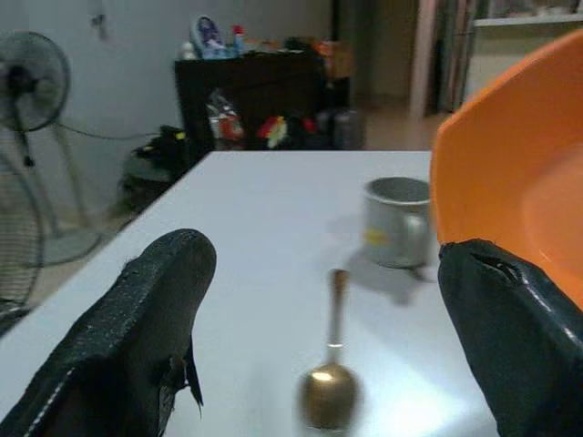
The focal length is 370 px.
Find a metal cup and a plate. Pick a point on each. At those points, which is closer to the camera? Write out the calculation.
Metal cup: at (398, 234), depth ≈ 37.5 cm
Plate: at (518, 173), depth ≈ 24.0 cm
Comparison: 24.0 < 37.5
Answer: plate
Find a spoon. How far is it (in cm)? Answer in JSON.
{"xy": [332, 382], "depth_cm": 24.6}
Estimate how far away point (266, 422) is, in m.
0.24
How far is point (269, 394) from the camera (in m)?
0.26
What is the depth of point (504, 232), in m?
0.24
